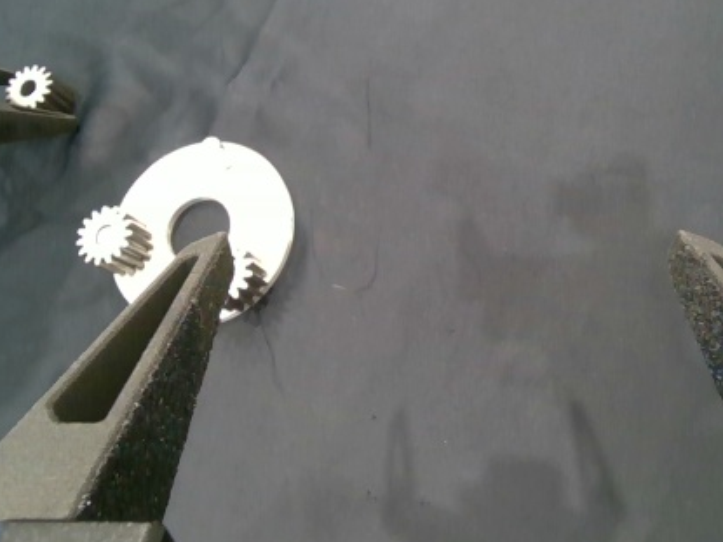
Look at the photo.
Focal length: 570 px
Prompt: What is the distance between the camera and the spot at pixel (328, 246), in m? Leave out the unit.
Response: 0.391

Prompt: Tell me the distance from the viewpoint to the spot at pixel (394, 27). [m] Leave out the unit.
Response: 0.429

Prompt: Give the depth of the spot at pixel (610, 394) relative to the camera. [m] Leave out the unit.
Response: 0.322

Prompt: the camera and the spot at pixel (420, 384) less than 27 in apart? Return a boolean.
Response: True

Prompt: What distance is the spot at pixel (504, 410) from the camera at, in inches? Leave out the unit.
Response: 13.1

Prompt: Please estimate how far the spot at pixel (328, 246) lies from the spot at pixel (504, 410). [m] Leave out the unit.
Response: 0.158

